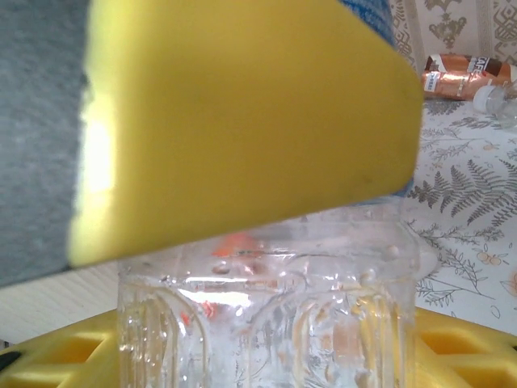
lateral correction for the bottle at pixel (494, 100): right
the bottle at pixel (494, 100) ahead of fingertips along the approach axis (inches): 12.7
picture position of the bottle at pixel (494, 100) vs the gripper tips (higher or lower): higher
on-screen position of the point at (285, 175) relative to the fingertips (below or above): above
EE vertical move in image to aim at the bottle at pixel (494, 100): up
